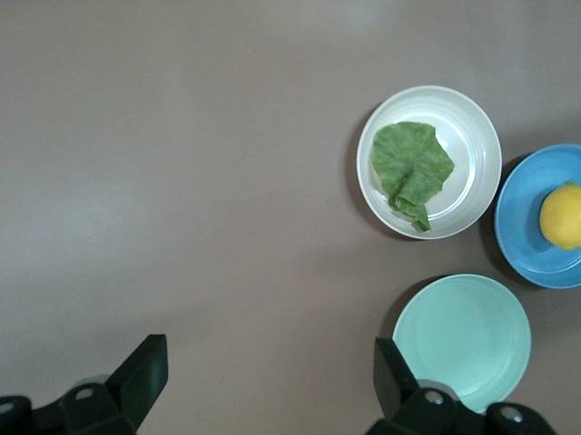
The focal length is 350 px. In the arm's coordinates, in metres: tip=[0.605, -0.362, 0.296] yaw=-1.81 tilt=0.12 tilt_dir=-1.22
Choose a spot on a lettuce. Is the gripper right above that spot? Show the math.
Lettuce: at (409, 167)
Where the gripper would land: (263, 264)
Offset right in the picture ≈ 0.193 m
Offset up in the picture ≈ 0.124 m
Picture right, in the arm's axes = (cos(yaw), sin(yaw)) = (cos(-1.81), sin(-1.81)) = (-0.237, -0.972)
Picture up, in the arm's axes = (-sin(yaw), cos(yaw)) = (0.972, -0.237)
Move = offset right × picture right + offset up × picture up = 0.193 × (-0.237, -0.972) + 0.124 × (0.972, -0.237) = (0.075, -0.217) m
Target = tip + move = (0.605, -0.362) + (0.075, -0.217) = (0.680, -0.579) m
Length of the move = √(0.075² + (-0.217)²) = 0.230 m
Lined up (within 0.02 m)? 0.230 ≥ 0.02, so no
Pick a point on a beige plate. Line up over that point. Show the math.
Beige plate: at (471, 144)
Where the gripper would land: (263, 264)
Offset right in the picture ≈ 0.282 m
Offset up in the picture ≈ 0.155 m
Picture right, in the arm's axes = (cos(yaw), sin(yaw)) = (cos(-1.81), sin(-1.81)) = (-0.237, -0.972)
Picture up, in the arm's axes = (-sin(yaw), cos(yaw)) = (0.972, -0.237)
Move = offset right × picture right + offset up × picture up = 0.282 × (-0.237, -0.972) + 0.155 × (0.972, -0.237) = (0.084, -0.311) m
Target = tip + move = (0.605, -0.362) + (0.084, -0.311) = (0.689, -0.673) m
Length of the move = √(0.084² + (-0.311)²) = 0.322 m
Lined up before moving (within 0.02 m)? 0.322 ≥ 0.02, so no
